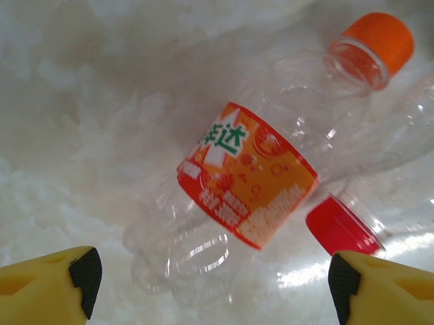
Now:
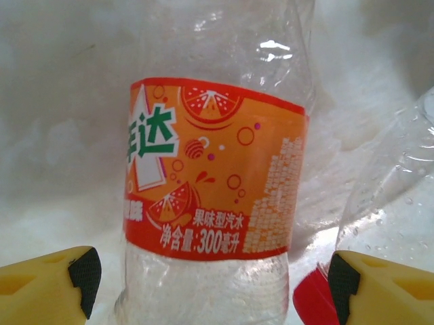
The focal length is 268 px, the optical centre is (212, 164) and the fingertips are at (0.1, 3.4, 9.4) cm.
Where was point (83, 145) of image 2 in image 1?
[164, 112]
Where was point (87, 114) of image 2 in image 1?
[170, 89]
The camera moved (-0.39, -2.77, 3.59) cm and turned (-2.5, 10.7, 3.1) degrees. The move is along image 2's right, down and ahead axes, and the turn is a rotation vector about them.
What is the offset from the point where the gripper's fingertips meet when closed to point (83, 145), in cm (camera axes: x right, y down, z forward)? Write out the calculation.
Match in image 1: (164, 112)
Lens distortion: small
Corrected for the turn = (164, 112) rotated by (2.5, -10.7, -3.1) degrees = (106, 101)
Shift in y = 101 − 145 = -44 px
Pixels from centre = 101 − 164 = -63 px
Depth = (focal length × move down − pixels from centre × move ahead) ÷ shift = (268 × (-2.77) − (-63) × 3.59) ÷ (-44) = (-742.36 − (-226.17)) ÷ (-44) = -516.19 ÷ (-44) = 11.7 cm
Right of the camera = (x − centre x) × depth ÷ focal length = (83 − 212) × 11.7 ÷ 268 = -5.6 cm
Down from the camera = (y − centre y) × depth ÷ focal length = (145 − 164) × 11.7 ÷ 268 = -0.8 cm
Offset = (right, down, depth) − fingertips = (-5.6, -0.8, 11.7) − (0.1, 3.4, 9.4) = (-5.7, -4.2, 2.3) cm
If I closed now, would that point be between the fingertips? no
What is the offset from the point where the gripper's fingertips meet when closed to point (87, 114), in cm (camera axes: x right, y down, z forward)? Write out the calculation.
Match in image 1: (170, 89)
Lens distortion: small
Corrected for the turn = (170, 89) rotated by (2.5, -10.7, -3.1) degrees = (111, 76)
Shift in y = 76 − 114 = -38 px
Pixels from centre = 76 − 164 = -88 px
Depth = (focal length × move down − pixels from centre × move ahead) ÷ shift = (268 × (-2.77) − (-88) × 3.59) ÷ (-38) = (-742.36 − (-315.92)) ÷ (-38) = -426.44 ÷ (-38) = 11.2 cm
Right of the camera = (x − centre x) × depth ÷ focal length = (87 − 212) × 11.2 ÷ 268 = -5.2 cm
Down from the camera = (y − centre y) × depth ÷ focal length = (114 − 164) × 11.2 ÷ 268 = -2.1 cm
Offset = (right, down, depth) − fingertips = (-5.2, -2.1, 11.2) − (0.1, 3.4, 9.4) = (-5.3, -5.5, 1.8) cm
If I closed now, would that point be between the fingertips? no
